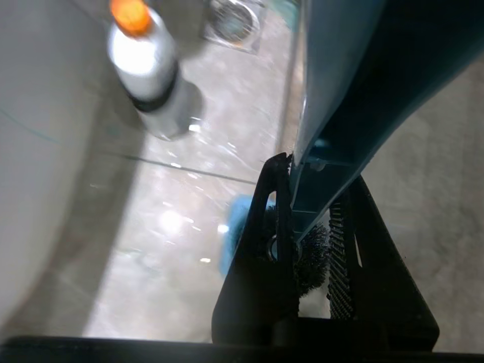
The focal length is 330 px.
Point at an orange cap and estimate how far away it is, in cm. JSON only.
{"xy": [126, 20], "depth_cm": 28.4}
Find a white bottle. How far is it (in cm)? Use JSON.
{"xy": [142, 54], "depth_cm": 31.8}
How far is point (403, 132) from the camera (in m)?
0.605
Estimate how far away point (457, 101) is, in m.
0.649
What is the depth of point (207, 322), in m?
0.523
